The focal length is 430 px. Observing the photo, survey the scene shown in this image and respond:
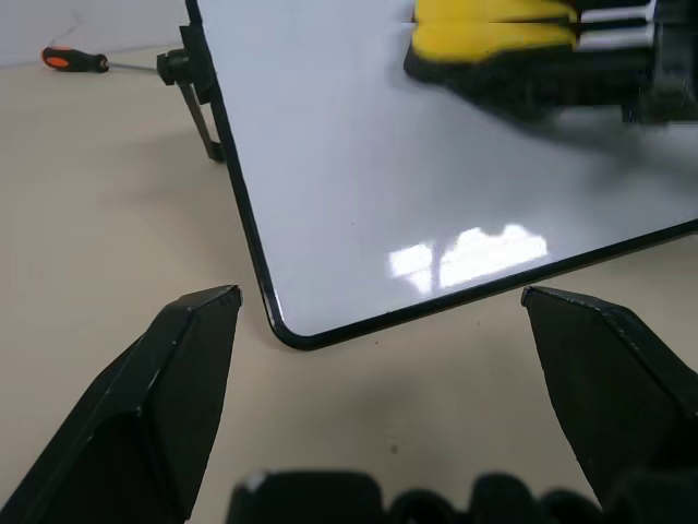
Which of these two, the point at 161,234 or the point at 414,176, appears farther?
the point at 161,234

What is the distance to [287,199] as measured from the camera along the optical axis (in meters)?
0.171

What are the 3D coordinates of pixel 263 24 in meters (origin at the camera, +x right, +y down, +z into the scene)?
(-0.037, -0.106, 0.188)

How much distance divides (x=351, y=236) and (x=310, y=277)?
0.023 m

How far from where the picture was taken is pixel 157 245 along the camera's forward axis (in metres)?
0.224

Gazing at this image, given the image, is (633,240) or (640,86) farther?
(633,240)

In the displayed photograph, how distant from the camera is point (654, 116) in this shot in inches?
6.26

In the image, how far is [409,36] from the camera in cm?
19.7

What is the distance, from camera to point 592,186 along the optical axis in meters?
0.190

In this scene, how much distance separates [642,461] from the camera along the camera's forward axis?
2.56 inches

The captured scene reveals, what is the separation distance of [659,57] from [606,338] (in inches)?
5.17

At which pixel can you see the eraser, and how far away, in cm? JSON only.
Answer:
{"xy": [496, 26], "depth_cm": 17.4}

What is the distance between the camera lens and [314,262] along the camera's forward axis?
0.546 feet

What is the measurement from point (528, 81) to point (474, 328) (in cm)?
10.2

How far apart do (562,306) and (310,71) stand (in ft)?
0.484

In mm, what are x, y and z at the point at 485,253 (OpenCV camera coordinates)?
(56, -5, 176)

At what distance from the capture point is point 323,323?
161 millimetres

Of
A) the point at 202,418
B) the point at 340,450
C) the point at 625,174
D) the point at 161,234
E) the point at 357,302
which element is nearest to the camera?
the point at 202,418
